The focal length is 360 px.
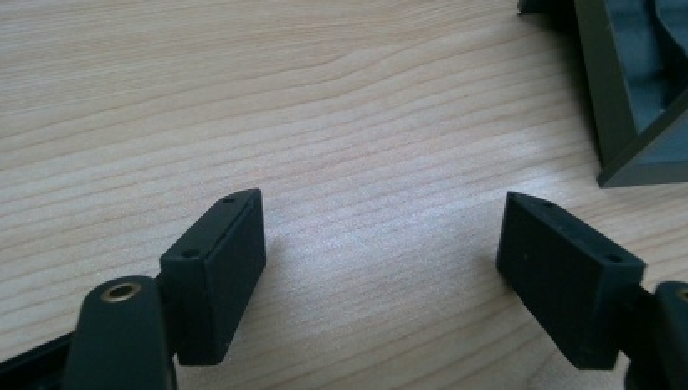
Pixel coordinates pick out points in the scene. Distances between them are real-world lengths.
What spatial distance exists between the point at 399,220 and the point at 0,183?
133 millimetres

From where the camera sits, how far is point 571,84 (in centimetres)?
14.4

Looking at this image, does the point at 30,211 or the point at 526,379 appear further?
the point at 30,211

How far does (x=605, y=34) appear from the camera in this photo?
0.122 meters

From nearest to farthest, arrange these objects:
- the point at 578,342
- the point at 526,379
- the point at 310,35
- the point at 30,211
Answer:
the point at 578,342 → the point at 526,379 → the point at 30,211 → the point at 310,35

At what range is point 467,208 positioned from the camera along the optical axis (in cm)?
11.9

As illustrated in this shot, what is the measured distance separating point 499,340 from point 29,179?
15.8 cm

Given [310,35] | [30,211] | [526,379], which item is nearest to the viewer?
[526,379]

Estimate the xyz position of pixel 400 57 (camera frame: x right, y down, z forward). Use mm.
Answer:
(24, -57, 150)

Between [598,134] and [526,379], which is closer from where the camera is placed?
[526,379]

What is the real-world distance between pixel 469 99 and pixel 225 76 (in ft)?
0.318

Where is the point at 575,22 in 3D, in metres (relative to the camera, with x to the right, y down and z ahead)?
(0.104, -0.078, 0.161)

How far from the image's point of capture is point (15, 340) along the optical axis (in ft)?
0.328

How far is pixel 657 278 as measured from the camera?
0.108 m

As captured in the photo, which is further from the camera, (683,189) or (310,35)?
(310,35)

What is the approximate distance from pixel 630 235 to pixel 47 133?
20.4cm

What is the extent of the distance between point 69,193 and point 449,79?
143 mm

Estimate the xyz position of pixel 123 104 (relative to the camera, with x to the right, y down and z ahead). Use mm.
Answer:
(-84, -35, 139)

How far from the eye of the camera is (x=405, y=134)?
0.132 meters

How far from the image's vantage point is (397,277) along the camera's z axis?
0.356 feet

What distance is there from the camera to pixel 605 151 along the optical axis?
12.4 cm

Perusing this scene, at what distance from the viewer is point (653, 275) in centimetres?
10.8

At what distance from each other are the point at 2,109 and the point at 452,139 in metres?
0.168
